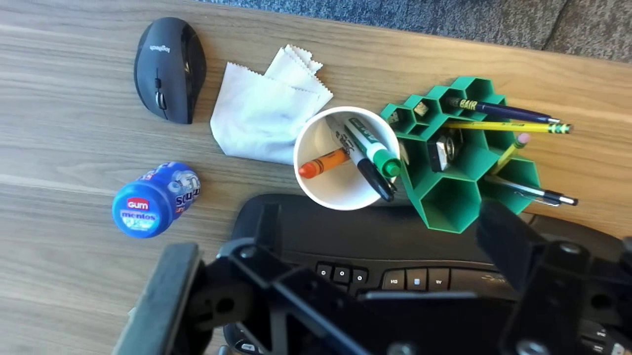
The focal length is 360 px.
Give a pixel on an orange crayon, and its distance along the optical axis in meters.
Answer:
[323,163], 0.320 meters

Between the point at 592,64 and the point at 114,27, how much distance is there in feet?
1.65

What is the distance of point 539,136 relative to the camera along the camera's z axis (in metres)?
0.40

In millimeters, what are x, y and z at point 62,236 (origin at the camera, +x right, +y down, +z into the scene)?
(-318, 75, 457)

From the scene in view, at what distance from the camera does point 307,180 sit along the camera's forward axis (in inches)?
12.47

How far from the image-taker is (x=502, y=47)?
0.37 m

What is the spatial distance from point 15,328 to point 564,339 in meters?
0.65

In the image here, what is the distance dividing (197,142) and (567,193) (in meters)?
0.43

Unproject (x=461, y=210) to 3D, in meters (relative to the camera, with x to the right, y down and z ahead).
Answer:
(0.144, 0.033, 0.356)

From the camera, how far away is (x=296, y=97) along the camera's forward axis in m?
0.39

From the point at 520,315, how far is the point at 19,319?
2.070ft

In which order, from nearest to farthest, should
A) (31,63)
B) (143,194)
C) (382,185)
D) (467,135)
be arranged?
(382,185)
(143,194)
(467,135)
(31,63)

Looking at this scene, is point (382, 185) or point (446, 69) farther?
point (446, 69)

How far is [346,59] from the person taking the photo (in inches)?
15.19

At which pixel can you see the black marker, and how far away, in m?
(373, 178), 0.307 m

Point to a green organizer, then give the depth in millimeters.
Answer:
(449, 207), 374 millimeters

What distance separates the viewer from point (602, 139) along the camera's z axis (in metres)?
0.40

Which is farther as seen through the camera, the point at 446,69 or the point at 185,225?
the point at 185,225

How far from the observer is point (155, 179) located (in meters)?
0.36

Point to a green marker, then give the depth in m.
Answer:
[378, 150], 0.308 m

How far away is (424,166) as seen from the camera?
0.37 meters
